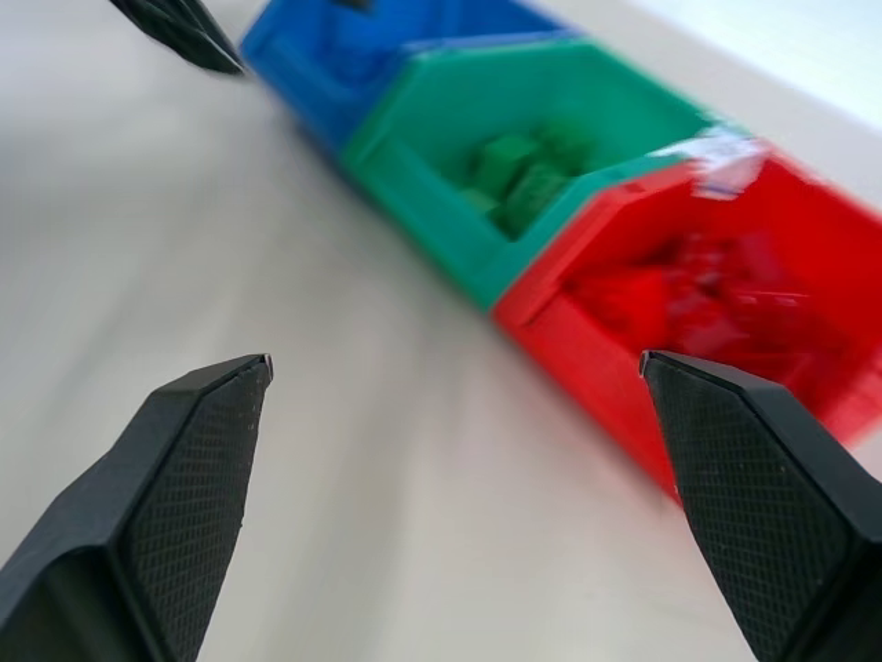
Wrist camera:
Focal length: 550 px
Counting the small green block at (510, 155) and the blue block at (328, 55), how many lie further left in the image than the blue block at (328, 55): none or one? none
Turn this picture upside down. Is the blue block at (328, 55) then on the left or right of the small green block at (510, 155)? right
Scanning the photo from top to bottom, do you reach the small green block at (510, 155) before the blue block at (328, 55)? no
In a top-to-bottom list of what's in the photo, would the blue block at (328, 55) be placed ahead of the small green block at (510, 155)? yes
